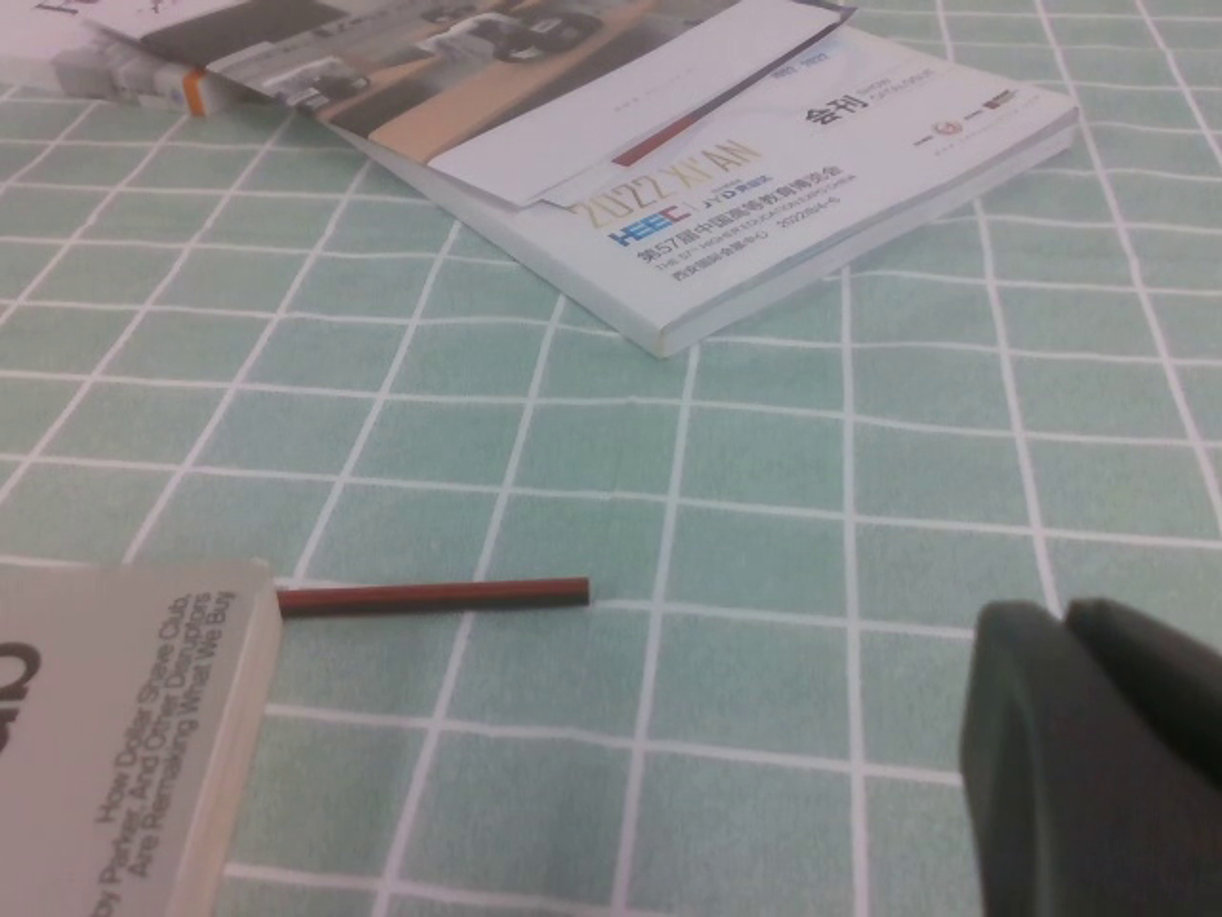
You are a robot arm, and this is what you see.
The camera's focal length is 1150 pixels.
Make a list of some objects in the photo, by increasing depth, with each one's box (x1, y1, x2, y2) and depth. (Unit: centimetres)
- gray book: [0, 562, 281, 917]; 24.7 cm
- brown stick: [277, 577, 590, 619]; 28.8 cm
- white magazine: [348, 27, 1077, 355]; 43.4 cm
- brochure with car picture: [94, 0, 848, 206]; 46.4 cm

